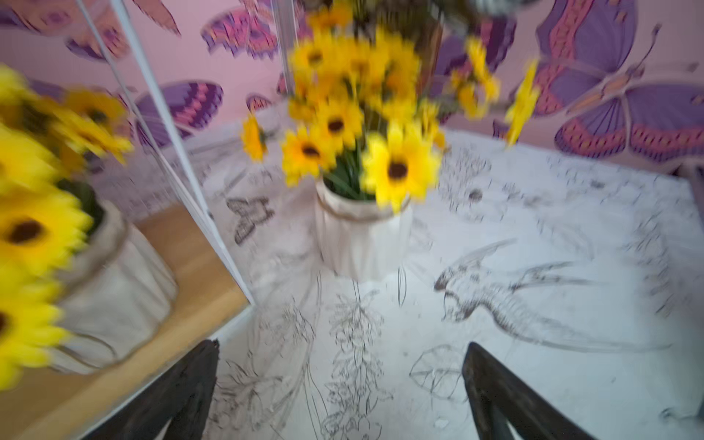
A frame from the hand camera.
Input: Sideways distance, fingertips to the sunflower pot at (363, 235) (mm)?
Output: 17 mm to the right
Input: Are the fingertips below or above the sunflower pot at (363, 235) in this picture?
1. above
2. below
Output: 2. below
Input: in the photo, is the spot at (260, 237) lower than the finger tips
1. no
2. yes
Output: 1. no
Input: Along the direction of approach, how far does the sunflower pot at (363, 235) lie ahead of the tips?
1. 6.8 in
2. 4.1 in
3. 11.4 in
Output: 2. 4.1 in
